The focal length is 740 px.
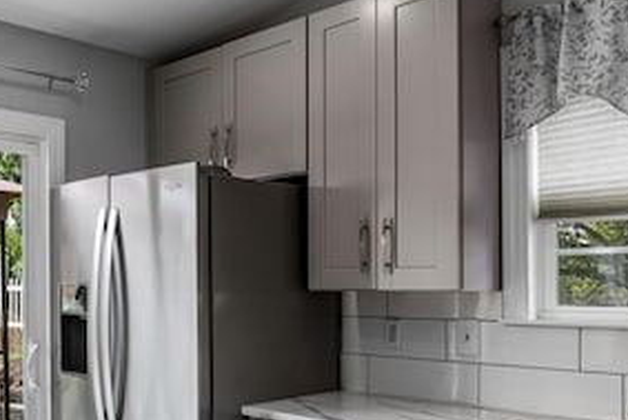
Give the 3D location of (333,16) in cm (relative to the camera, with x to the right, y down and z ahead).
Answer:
(5, -70, 291)

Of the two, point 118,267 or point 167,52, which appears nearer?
point 118,267

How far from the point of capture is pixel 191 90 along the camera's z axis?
3.39m

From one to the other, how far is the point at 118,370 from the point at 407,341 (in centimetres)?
113

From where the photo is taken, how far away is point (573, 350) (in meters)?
2.64

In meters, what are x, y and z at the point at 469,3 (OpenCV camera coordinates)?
(0.49, -0.67, 2.69)

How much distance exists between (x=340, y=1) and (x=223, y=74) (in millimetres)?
581

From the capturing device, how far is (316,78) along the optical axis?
2.95 meters

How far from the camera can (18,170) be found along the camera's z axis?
3109mm

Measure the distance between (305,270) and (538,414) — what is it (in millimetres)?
972

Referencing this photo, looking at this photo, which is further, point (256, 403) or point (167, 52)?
point (167, 52)

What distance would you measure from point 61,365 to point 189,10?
163 cm

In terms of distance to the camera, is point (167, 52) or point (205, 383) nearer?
point (205, 383)

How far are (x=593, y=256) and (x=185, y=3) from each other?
6.16 feet

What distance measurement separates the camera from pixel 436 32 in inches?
105

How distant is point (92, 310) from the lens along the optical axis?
281 centimetres

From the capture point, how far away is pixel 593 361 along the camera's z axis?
2.60m

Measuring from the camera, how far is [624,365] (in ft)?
8.37

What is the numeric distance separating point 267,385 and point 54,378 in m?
0.98

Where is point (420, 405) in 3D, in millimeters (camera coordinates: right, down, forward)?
(380, 721, 2777)

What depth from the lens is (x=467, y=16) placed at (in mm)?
2672
